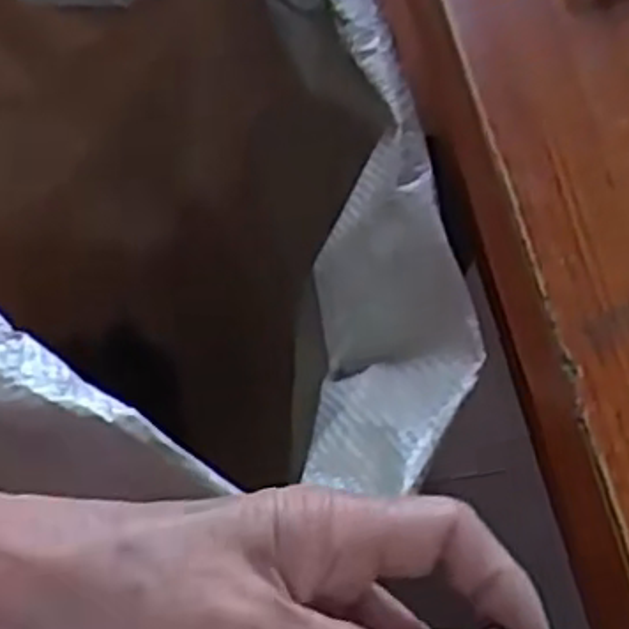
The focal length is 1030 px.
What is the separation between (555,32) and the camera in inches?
16.52

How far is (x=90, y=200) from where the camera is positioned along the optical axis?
2.552ft

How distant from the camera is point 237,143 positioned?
0.719 m

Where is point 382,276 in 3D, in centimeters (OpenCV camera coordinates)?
(2.9, -1.6, 44.5)

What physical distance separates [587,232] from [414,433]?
0.098 m

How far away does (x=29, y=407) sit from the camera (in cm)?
34.5

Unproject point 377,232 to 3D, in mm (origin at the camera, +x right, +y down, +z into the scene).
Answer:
(27, -35, 443)

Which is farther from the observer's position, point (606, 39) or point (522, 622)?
point (606, 39)

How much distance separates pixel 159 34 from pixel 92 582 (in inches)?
16.24

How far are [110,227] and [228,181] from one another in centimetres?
11.1

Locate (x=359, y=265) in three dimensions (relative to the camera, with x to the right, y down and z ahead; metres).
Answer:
(0.020, -0.021, 0.452)

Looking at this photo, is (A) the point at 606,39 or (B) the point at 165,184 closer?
(A) the point at 606,39

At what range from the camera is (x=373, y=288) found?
1.474ft

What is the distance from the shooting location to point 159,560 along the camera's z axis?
23.8 centimetres

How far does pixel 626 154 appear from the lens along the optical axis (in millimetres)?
399

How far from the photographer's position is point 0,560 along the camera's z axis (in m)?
0.239

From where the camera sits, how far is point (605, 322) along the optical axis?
0.365 meters

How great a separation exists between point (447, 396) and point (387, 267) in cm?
6.9

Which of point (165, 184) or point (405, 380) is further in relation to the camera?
point (165, 184)

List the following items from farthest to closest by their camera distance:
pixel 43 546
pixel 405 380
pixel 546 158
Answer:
pixel 405 380 → pixel 546 158 → pixel 43 546

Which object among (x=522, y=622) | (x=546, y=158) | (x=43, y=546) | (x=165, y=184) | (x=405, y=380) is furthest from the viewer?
(x=165, y=184)

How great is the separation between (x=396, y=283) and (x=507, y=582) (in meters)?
0.192

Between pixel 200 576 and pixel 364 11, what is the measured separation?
11.75 inches
